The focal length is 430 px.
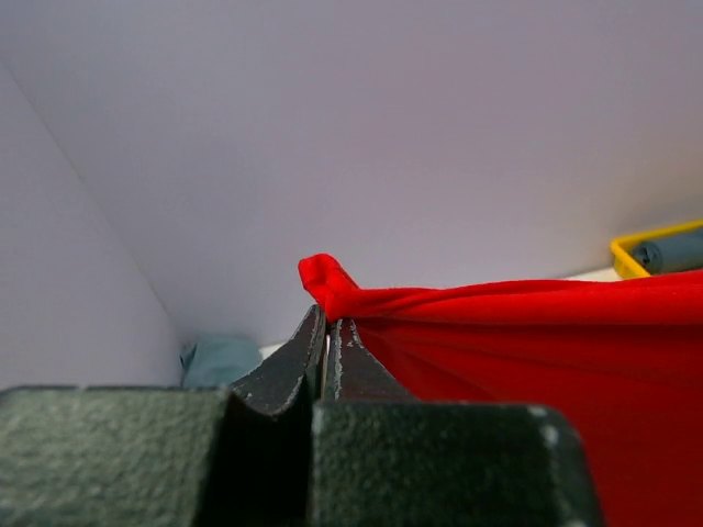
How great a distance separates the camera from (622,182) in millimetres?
731

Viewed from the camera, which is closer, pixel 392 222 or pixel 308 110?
pixel 308 110

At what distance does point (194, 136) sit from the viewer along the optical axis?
1.878 ft

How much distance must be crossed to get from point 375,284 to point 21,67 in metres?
0.585

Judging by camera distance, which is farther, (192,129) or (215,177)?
(215,177)

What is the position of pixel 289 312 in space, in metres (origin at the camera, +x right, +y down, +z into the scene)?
(-0.113, 0.086, 0.805)

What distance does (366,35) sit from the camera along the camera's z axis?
0.527 meters

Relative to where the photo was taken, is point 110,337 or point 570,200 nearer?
point 110,337

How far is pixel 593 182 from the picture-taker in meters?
0.722

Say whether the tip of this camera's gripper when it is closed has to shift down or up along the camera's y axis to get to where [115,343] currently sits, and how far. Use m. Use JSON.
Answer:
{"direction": "down", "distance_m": 0.086}

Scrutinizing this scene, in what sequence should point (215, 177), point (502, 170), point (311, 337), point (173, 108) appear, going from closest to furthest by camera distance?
1. point (311, 337)
2. point (173, 108)
3. point (215, 177)
4. point (502, 170)

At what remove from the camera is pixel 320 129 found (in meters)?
0.593

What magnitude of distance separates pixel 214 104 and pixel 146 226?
22.0cm

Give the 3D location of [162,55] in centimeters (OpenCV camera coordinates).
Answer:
(-22.4, -25.1, 50.7)

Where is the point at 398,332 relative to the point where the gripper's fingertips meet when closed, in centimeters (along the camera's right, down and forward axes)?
(2.3, 0.6, 0.5)

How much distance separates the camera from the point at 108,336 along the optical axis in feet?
1.841

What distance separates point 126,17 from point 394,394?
1.852 ft

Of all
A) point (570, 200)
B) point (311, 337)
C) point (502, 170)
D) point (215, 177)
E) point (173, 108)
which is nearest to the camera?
point (311, 337)

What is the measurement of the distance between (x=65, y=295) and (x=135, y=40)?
308 mm

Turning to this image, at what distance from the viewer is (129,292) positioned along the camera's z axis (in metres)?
0.644

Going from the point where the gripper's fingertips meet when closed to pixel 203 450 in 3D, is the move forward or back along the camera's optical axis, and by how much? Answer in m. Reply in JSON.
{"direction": "back", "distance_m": 0.116}

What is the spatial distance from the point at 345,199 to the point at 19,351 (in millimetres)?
446

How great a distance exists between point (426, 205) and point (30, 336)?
54.9cm

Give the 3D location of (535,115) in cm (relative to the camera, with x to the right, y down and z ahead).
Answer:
(27.3, -22.2, 62.8)

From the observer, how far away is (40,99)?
0.517 meters

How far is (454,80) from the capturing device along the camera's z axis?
57.8 centimetres

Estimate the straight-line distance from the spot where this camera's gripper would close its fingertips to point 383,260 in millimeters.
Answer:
614
